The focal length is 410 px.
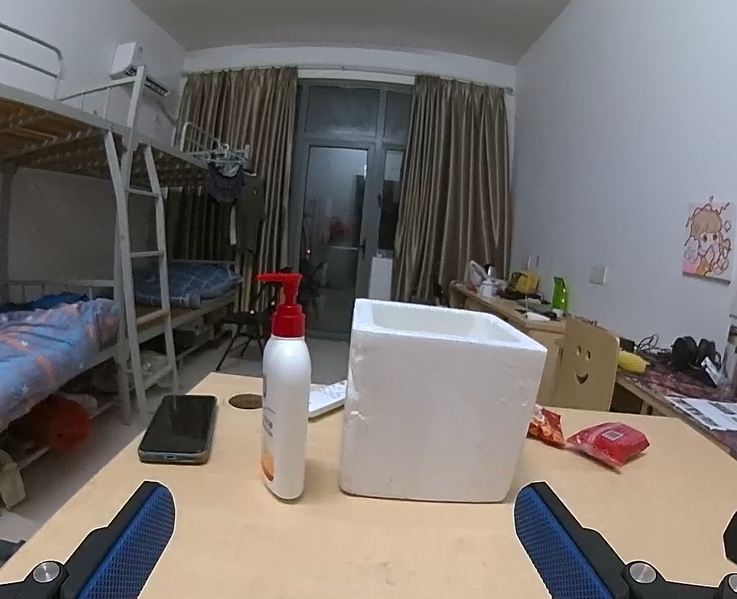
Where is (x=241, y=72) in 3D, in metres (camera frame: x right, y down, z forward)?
(-1.235, -2.405, 3.593)

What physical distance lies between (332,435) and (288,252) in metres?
3.56

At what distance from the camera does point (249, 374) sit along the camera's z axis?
281.0cm

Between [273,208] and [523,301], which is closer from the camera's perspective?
[523,301]

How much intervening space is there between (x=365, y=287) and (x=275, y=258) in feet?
3.00

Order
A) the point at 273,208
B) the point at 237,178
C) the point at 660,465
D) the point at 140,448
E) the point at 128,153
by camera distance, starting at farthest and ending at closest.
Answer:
the point at 273,208 → the point at 237,178 → the point at 128,153 → the point at 660,465 → the point at 140,448

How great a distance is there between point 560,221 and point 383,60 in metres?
2.38

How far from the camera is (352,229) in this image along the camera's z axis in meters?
3.96

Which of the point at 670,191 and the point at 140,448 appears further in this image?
the point at 670,191

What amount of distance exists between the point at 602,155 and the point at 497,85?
2.04m

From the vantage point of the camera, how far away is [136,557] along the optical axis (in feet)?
0.23

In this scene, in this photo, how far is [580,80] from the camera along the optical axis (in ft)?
7.41

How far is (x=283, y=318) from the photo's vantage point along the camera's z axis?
0.33 metres

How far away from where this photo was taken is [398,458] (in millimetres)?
342

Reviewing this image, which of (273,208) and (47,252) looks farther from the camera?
(273,208)

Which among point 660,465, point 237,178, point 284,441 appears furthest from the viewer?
point 237,178

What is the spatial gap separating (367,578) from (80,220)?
317.0cm

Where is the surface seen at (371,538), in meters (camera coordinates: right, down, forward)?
(0.004, 0.193, 0.290)

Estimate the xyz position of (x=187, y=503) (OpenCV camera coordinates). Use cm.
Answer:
(-16.0, 17.5, 29.8)

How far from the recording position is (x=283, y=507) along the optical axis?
31.7cm

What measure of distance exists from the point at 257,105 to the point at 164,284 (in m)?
2.51

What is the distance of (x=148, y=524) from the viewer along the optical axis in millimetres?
80

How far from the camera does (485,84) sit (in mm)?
3624
